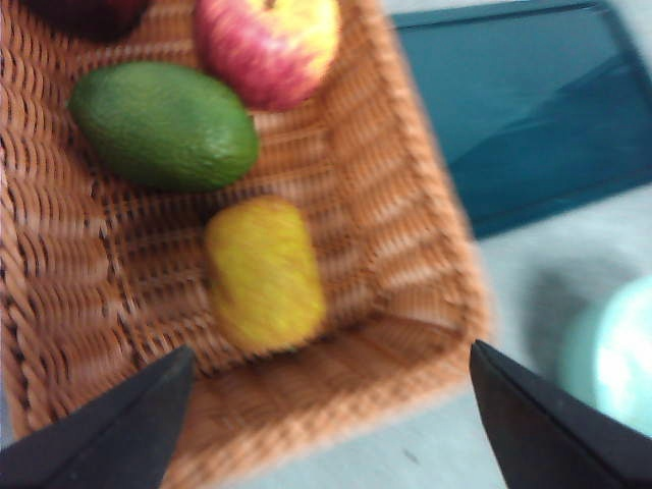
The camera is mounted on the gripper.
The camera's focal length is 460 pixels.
the yellowish fruit width, estimated: 0.048 m
the wicker basket distance from lens: 0.241 m
gripper opening for the green fruit: 0.056 m
the yellowish fruit camera range: 0.199 m
range to the green fruit: 0.199 m
